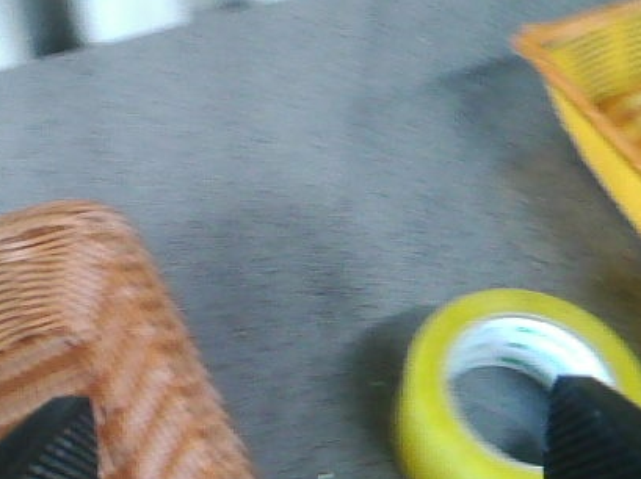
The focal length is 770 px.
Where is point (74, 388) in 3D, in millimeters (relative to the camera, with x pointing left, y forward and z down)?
(120, 380, 73)

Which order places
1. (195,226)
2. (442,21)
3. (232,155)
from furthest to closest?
1. (442,21)
2. (232,155)
3. (195,226)

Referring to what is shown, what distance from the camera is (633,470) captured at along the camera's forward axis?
0.085 meters

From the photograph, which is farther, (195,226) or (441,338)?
(195,226)

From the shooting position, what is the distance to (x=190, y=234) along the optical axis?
466 millimetres

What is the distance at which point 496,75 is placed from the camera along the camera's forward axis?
22.51 inches

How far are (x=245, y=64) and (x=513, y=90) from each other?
0.652 ft

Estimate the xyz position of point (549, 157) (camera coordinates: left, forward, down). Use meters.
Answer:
(-0.155, 0.519, -0.056)

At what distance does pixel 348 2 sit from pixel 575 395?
573 mm

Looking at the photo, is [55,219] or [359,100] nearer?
[55,219]

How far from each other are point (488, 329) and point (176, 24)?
1.166 ft

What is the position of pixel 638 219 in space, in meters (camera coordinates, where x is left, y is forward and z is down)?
(-0.190, 0.456, -0.012)

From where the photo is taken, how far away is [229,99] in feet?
1.794

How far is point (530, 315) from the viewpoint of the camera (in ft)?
1.245

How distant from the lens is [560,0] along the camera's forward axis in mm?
638

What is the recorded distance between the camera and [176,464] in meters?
0.333

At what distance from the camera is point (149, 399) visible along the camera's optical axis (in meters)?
0.352

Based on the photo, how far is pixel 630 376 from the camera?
36.0cm

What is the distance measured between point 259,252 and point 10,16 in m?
0.250

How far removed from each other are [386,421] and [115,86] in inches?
12.20

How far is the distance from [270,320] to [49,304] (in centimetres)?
11.5

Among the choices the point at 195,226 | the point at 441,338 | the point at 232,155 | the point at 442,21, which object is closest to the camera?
the point at 441,338

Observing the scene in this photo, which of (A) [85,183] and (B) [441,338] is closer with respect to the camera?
(B) [441,338]
